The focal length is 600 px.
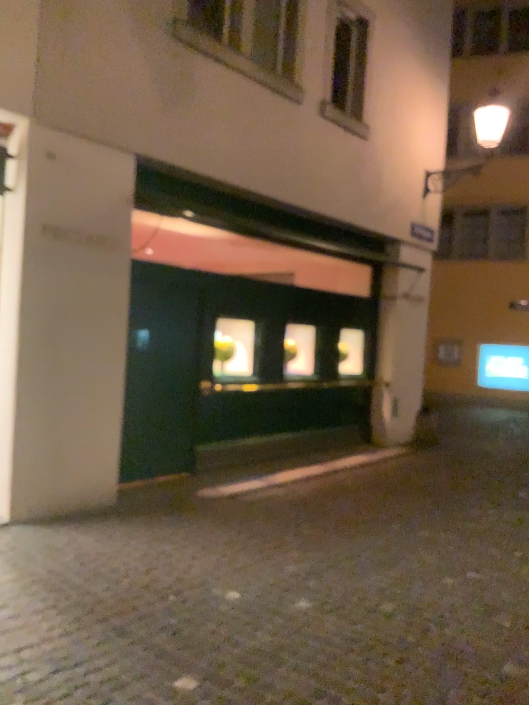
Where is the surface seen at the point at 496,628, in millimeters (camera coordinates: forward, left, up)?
(3305, -1286, -1566)

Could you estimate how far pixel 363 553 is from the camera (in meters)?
4.34

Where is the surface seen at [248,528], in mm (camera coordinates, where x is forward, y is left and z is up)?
(4824, 125, -1486)

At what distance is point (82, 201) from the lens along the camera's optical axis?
491 cm

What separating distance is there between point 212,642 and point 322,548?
62.3 inches

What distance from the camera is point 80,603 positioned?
3422 mm

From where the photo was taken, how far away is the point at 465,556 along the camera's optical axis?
434 centimetres

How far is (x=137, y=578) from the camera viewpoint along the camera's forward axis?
3781 mm

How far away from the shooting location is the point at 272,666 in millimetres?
2801

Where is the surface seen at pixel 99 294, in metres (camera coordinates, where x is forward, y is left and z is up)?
(5.00, 1.37, 0.42)

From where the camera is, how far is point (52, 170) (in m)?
4.84

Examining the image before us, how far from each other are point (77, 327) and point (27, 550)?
1743 millimetres

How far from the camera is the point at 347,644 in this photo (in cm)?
302

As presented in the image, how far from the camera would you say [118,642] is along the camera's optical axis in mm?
3020
